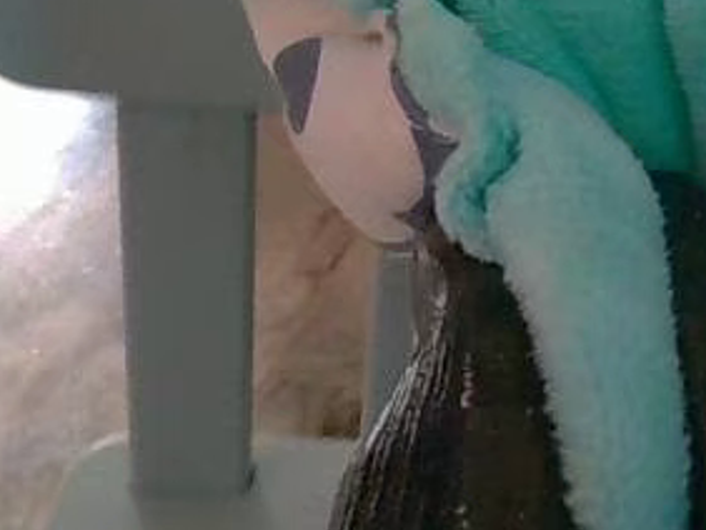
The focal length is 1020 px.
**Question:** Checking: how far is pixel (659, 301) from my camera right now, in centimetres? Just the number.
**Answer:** 6.4

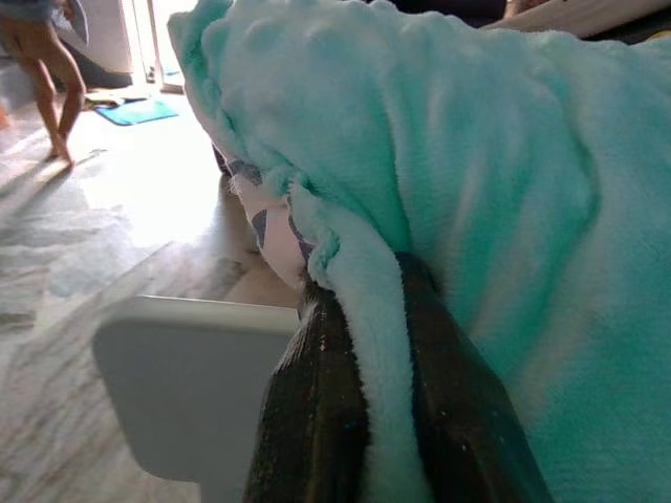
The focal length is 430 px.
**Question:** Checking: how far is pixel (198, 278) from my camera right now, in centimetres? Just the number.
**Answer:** 130.4

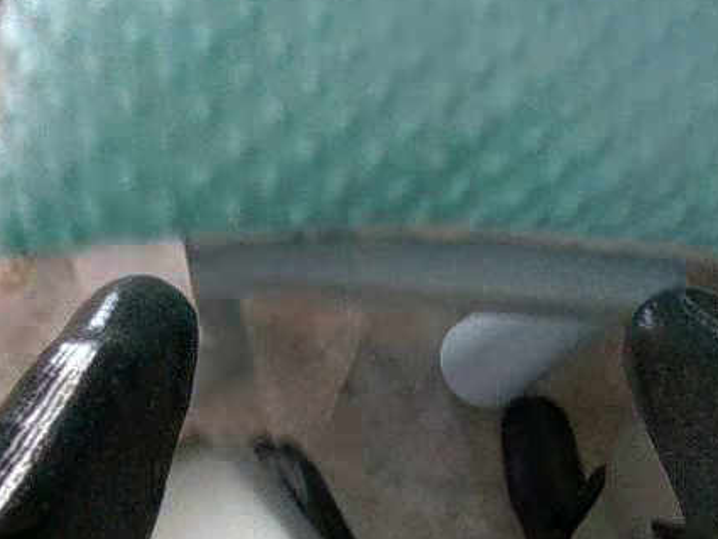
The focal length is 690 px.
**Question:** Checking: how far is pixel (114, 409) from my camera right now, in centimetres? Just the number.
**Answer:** 7.0

